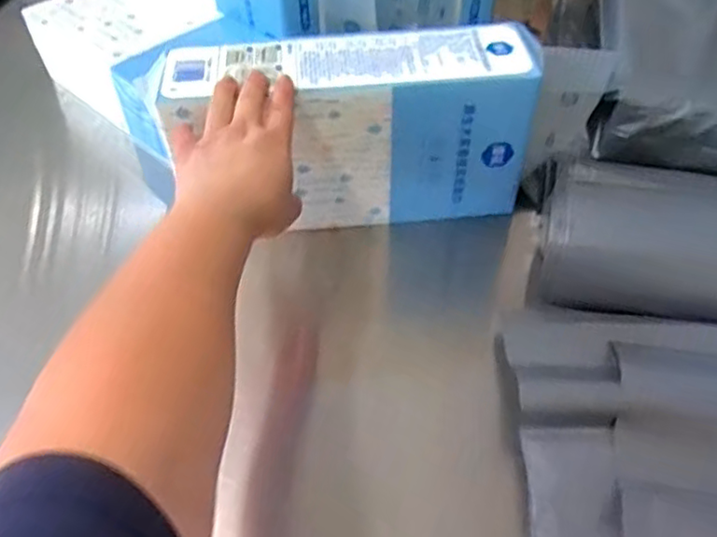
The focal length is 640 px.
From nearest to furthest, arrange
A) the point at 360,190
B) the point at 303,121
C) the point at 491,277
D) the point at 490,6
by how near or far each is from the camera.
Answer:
the point at 303,121 < the point at 360,190 < the point at 491,277 < the point at 490,6

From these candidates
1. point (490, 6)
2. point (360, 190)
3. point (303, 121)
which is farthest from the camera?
point (490, 6)

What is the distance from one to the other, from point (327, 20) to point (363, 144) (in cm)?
22.2

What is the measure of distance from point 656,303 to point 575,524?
0.215 meters

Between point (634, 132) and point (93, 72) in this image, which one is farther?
point (93, 72)

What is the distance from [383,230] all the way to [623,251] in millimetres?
227

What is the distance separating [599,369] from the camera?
0.477 metres

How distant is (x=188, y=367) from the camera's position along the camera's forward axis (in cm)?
28.6

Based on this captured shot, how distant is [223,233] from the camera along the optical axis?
35.6 centimetres

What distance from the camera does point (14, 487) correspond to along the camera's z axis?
226 millimetres

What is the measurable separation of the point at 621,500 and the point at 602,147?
0.373m

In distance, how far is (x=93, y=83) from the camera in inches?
29.83

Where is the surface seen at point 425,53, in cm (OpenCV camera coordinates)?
(5.8, -18.6, 55.6)

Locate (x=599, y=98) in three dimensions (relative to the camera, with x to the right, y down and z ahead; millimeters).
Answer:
(230, -162, 614)

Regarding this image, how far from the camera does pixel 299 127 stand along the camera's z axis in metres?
0.545

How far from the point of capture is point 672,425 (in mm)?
453

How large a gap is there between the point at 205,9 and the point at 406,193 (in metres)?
0.364

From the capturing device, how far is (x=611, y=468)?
1.448 ft

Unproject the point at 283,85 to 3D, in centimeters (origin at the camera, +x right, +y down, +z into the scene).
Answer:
(-5.9, -14.5, 50.8)

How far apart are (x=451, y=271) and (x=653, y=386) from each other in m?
0.263

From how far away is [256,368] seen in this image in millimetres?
518

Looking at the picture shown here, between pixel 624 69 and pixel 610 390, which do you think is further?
pixel 624 69
